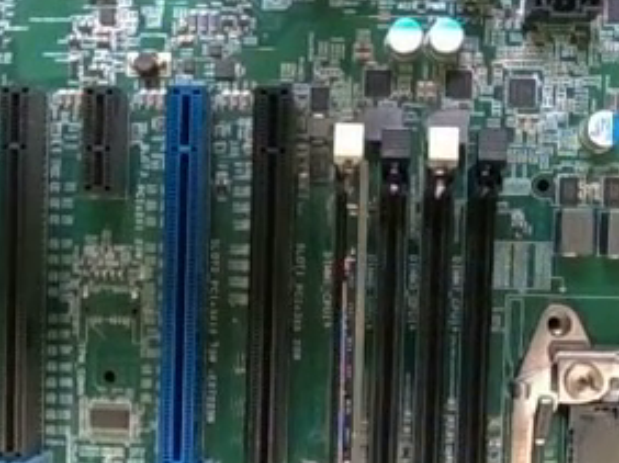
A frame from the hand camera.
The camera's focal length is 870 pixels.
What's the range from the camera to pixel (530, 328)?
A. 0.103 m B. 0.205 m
B.
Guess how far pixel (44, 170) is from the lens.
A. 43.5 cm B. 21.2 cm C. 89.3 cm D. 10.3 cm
B.
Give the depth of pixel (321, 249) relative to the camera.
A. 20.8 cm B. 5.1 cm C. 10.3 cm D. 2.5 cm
A.
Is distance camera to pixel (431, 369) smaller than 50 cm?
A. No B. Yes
B.
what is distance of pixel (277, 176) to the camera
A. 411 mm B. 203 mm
B.
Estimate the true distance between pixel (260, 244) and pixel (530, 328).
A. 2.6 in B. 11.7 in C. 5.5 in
A.
